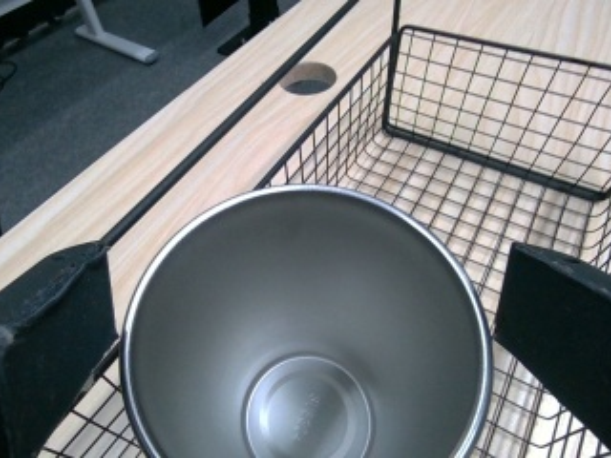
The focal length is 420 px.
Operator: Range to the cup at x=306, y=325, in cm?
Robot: 13.5 centimetres
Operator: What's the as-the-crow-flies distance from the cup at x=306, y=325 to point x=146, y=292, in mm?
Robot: 55 millimetres
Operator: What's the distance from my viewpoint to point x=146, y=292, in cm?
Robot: 10.2 centimetres
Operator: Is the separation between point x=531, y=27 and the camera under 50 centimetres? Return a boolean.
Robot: True
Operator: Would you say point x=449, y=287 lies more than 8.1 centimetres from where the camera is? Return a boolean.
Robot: True
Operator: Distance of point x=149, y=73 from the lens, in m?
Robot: 1.595 metres
